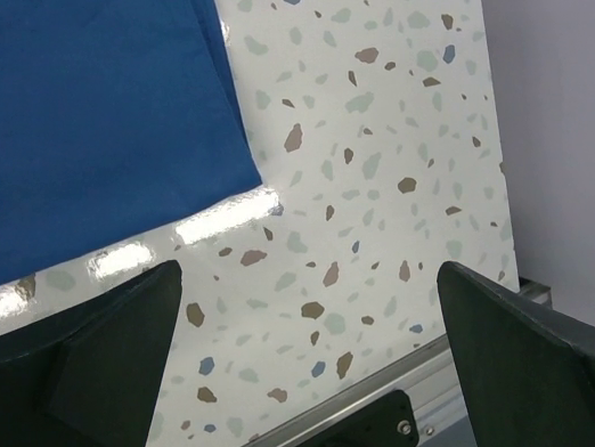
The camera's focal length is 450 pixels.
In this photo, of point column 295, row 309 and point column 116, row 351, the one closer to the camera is point column 116, row 351.
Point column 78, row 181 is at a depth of 28cm.
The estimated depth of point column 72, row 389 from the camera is 9cm.
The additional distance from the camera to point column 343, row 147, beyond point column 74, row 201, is 8cm.
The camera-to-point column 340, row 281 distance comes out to 39cm.
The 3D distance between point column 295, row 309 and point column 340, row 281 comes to 5cm.
